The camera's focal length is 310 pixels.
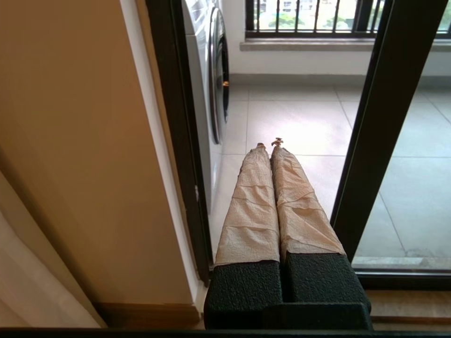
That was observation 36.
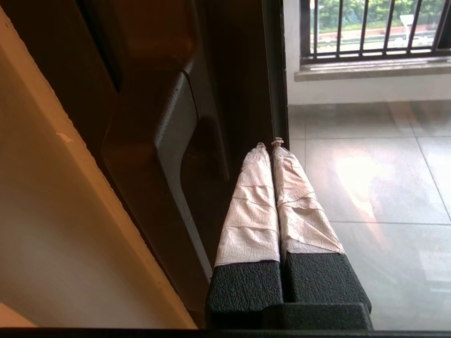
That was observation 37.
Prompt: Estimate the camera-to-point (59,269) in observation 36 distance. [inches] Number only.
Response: 24.0

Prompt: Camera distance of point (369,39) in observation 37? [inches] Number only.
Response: 55.0

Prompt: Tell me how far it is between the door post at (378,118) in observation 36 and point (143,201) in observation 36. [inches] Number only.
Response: 18.2

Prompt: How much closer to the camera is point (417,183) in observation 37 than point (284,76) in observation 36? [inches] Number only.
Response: 23.2

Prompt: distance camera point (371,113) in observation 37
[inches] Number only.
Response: 62.3

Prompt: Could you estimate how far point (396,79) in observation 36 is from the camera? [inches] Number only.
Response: 20.3

